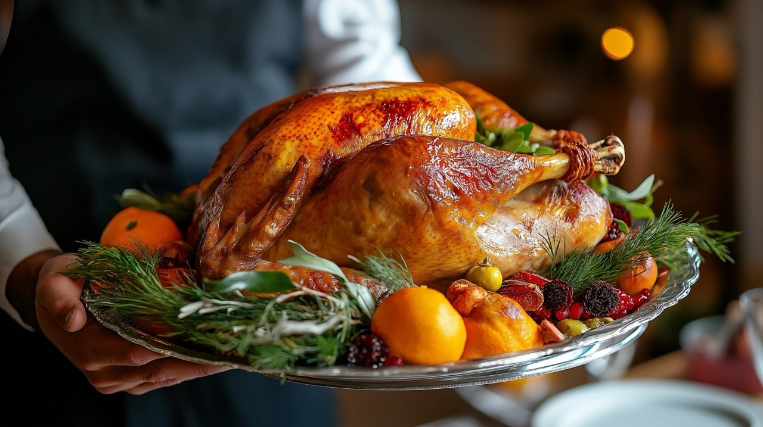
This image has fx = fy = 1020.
would the orange fruit located at (420, 326) be more than 20cm across
[a] No
[b] Yes
[a]

Next, the distance between the orange fruit located at (420, 326) and the whole roast turkey located at (395, 185).
[a] 8cm
[b] 13cm
[b]

How long is the silver serving platter in actual size?
[a] 43cm
[b] 93cm
[a]

How far from the camera would you say the silver serving platter is?
[a] 138cm
[b] 19cm
[c] 72cm
[d] 37cm
[c]

What's the depth to the whole roast turkey located at (395, 185)?
[a] 81cm
[b] 26cm
[c] 38cm
[d] 56cm
[a]

how big is the whole roast turkey located at (395, 185) lengthwise
[a] 202cm
[b] 63cm
[c] 35cm
[d] 113cm
[c]

